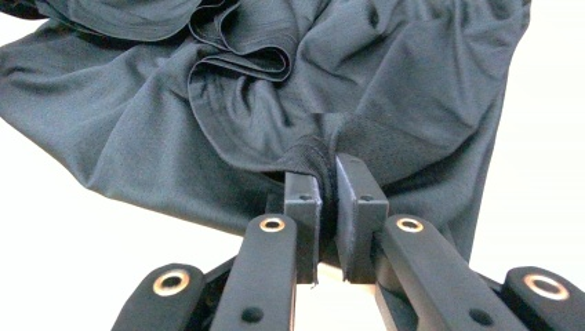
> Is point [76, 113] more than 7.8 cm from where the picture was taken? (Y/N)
Y
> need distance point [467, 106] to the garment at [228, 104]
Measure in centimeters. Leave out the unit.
12.2
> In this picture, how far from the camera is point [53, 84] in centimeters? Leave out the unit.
19.8
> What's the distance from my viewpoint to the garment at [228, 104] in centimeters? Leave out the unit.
16.9
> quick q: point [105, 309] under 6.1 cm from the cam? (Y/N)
N
